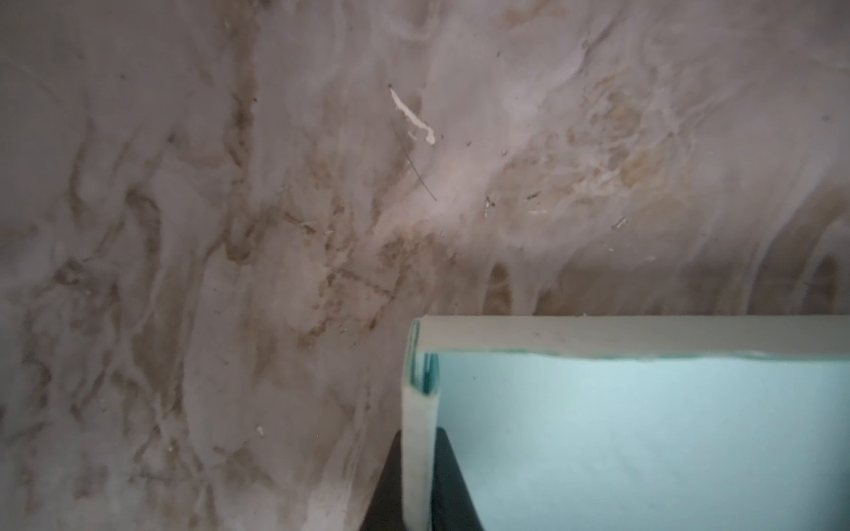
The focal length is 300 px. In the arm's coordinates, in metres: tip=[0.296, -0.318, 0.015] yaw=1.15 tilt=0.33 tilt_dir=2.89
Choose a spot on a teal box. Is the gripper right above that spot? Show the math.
Teal box: at (644, 437)
Going straight down, the gripper lands at: (418, 433)
Gap right in the picture ≈ 0.073 m
Gap up in the picture ≈ 0.003 m
Picture right, in the arm's axes = (cos(yaw), sin(yaw)) = (cos(1.15), sin(1.15)) = (0.408, 0.913)
Picture up, in the arm's axes = (-sin(yaw), cos(yaw)) = (-0.913, 0.408)
Move = gap right × picture right + gap up × picture up = 0.073 × (0.408, 0.913) + 0.003 × (-0.913, 0.408) = (0.027, 0.068) m
Target = tip + move = (0.296, -0.318) + (0.027, 0.068) = (0.323, -0.250) m
Distance to move = √(0.027² + 0.068²) = 0.073 m
Lined up (within 0.02 m)? 0.073 ≥ 0.02, so no
